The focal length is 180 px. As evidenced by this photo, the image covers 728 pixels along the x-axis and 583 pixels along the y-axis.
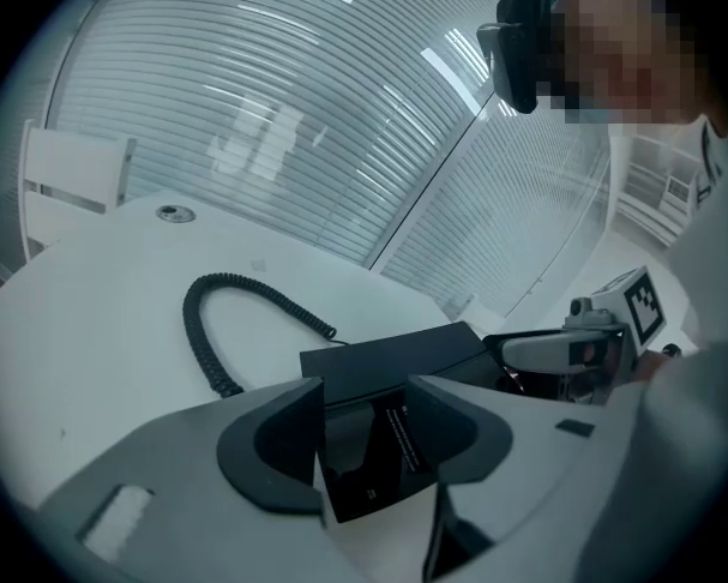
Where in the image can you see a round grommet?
(173, 214)

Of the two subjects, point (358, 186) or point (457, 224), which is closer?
point (358, 186)

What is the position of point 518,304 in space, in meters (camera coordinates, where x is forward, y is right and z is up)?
(1.005, 1.044, -0.086)

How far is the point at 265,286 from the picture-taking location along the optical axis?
8.09 inches

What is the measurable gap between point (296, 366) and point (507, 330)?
1362mm

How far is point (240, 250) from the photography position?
24.7 centimetres

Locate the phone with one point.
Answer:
[398, 358]

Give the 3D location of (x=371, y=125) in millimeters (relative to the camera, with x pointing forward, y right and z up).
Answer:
(308, 16, 358)

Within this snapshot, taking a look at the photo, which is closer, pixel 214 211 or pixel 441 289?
pixel 214 211

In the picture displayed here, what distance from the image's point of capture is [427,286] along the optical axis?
0.64 metres

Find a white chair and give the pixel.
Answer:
(76,182)

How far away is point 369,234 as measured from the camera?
0.47 meters

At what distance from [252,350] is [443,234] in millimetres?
564

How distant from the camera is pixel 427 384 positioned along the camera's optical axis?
2.98 inches

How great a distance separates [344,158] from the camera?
1.124 ft

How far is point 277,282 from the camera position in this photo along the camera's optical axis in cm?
24.6

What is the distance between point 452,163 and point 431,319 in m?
0.42

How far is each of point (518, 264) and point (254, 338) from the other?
107.4cm

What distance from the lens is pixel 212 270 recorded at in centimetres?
18.6

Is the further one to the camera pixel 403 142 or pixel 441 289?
pixel 441 289
